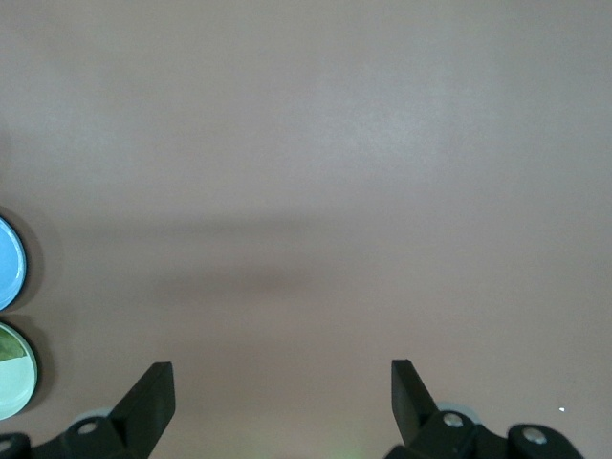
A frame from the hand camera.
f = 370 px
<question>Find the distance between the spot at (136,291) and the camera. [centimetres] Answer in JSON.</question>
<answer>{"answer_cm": 63.5}</answer>
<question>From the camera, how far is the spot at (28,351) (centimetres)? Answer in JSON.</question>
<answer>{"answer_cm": 63.3}</answer>
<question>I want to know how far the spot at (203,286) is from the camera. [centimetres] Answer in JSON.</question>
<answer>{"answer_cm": 62.8}</answer>
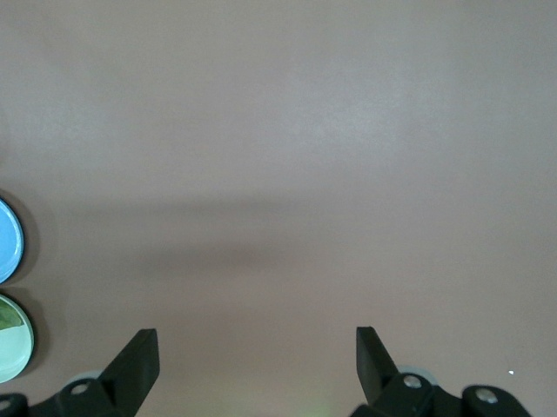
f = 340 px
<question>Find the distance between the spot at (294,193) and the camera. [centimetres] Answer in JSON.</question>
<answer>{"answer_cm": 60.0}</answer>
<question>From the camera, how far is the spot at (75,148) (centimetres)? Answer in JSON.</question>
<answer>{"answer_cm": 60.3}</answer>
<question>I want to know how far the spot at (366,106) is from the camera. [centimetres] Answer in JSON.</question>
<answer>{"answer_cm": 57.0}</answer>
